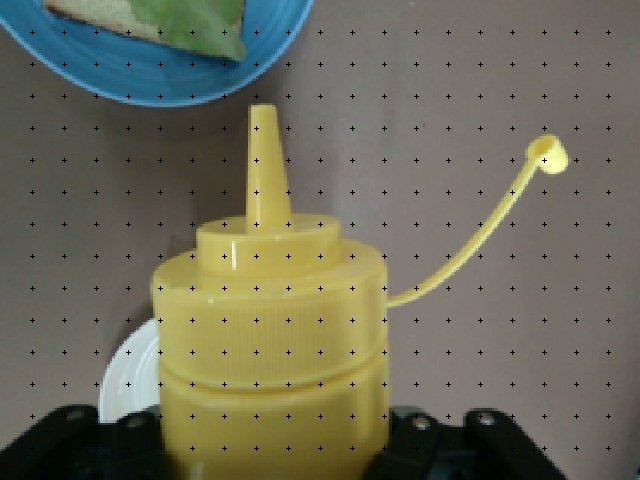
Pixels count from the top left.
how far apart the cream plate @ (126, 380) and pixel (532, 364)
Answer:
Roughly 34.9 centimetres in a straight line.
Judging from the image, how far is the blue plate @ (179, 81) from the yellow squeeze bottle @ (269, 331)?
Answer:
Best guess: 21.5 centimetres.
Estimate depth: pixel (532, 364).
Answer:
35.3 centimetres from the camera.
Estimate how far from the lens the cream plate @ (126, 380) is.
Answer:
It's 29.5 centimetres away.
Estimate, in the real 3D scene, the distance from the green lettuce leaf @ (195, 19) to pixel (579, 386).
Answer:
They're about 43.7 centimetres apart.
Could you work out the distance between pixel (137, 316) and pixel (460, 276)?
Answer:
~25.9 centimetres
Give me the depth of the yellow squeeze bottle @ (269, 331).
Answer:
The camera is 8.2 centimetres from the yellow squeeze bottle @ (269, 331).
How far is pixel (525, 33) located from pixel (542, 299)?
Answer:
That's roughly 21.3 centimetres.
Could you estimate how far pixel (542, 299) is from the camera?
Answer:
33.4 centimetres, roughly.
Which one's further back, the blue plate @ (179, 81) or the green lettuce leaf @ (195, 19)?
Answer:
The blue plate is the more distant one.
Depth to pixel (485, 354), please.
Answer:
Approximately 34.4 centimetres.
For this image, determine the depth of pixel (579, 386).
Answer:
Around 36.7 centimetres.
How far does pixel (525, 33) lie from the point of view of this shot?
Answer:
It's about 27.1 centimetres away.
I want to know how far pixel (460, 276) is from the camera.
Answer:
Roughly 31.9 centimetres from the viewpoint.
